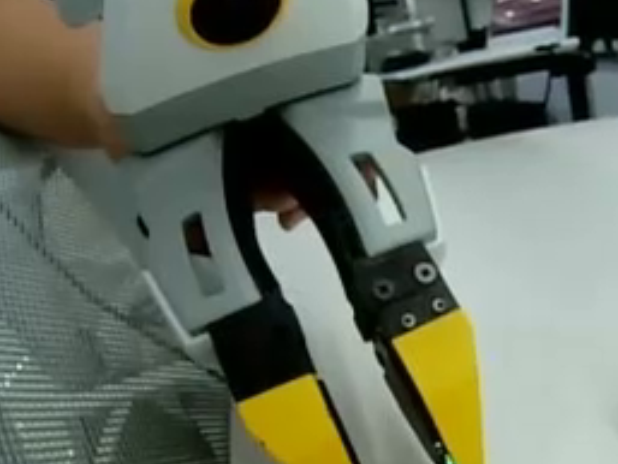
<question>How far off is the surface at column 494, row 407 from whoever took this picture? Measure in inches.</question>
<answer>6.6 inches</answer>
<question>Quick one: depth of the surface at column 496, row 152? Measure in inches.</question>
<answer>20.6 inches</answer>
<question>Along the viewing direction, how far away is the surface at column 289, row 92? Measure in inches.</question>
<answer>6.0 inches</answer>
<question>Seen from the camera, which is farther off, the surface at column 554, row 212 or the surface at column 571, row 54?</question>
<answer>the surface at column 571, row 54</answer>
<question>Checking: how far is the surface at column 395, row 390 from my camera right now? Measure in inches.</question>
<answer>5.0 inches</answer>
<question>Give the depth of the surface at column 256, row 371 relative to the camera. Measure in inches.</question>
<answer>4.6 inches</answer>
